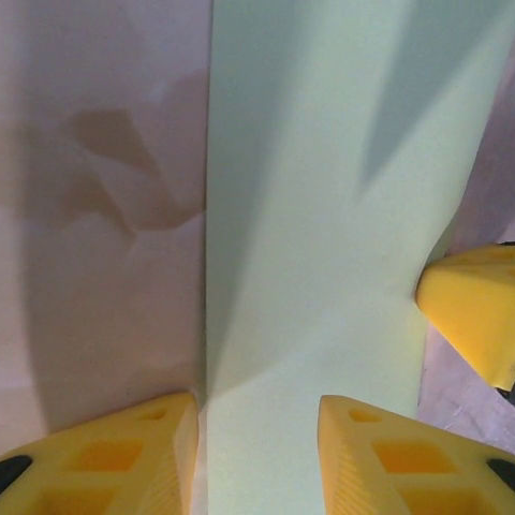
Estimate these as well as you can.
**quick check: the paper at pixel [349, 106] left or right of the tool tip**
Right

**How far must you still advance to be level with the paper at pixel [349, 106] in millimetres?**
~32 mm

**To aim at the paper at pixel [349, 106], must I shift up or down in what my camera sees?**
Up

